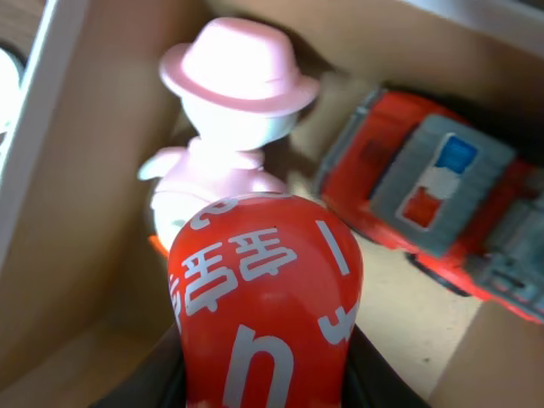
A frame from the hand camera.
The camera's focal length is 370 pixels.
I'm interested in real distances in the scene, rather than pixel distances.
Distance (the spot at pixel (69,220), the spot at pixel (445,170)):
13.3 cm
3D distance between the spot at pixel (401,163) and the spot at pixel (26,227):
12.2 cm
the spot at pixel (258,261) to the spot at pixel (338,173) dist:
8.1 cm
more distant of the spot at pixel (445,170) / the spot at pixel (338,173):
the spot at pixel (338,173)
distance from camera to the spot at pixel (69,220):
13.8 cm
